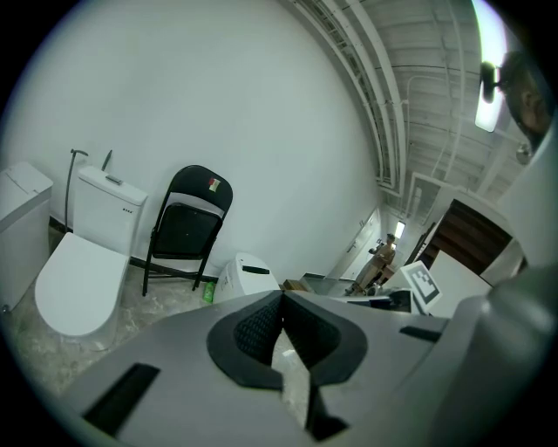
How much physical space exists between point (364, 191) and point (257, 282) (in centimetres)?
233.1

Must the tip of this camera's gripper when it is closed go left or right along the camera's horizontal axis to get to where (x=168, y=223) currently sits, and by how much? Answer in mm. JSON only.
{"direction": "left", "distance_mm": 714}

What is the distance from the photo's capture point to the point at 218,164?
2.769 ft

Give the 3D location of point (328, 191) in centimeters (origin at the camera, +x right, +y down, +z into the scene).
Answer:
(60.2, -42.2, 159.8)

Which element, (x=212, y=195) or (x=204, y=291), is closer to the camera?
(x=212, y=195)

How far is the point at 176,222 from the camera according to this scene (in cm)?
72.0

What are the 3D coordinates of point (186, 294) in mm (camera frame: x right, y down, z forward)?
(-857, 633, 956)

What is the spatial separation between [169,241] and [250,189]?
732mm

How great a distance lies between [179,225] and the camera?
29.51 inches

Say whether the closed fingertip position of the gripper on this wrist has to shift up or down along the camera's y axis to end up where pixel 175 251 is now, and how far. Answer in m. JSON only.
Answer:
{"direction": "down", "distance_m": 0.151}

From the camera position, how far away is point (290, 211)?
142.5 cm

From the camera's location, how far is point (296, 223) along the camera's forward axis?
5.129 feet

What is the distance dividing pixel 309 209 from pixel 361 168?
1.155m

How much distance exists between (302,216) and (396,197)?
102.39 inches

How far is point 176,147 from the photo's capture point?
64.2 centimetres

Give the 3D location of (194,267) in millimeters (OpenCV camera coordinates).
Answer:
(-834, 416, 1109)

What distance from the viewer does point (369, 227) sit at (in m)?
3.125

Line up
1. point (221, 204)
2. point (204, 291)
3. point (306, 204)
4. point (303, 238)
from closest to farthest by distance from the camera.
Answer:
point (221, 204)
point (204, 291)
point (306, 204)
point (303, 238)

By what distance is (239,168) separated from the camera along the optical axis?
94.0 cm

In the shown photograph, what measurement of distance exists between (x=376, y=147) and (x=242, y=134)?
86.15 inches

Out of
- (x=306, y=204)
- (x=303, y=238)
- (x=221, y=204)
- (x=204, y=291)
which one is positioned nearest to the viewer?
(x=221, y=204)

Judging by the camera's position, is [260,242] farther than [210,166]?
Yes

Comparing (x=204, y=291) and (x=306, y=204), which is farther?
(x=306, y=204)

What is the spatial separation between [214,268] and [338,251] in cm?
239.6

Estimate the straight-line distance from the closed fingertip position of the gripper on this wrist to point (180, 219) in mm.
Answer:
914

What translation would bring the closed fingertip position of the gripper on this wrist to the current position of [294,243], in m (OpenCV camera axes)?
(0.166, 0.190, 1.603)

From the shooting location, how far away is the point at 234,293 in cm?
84.8
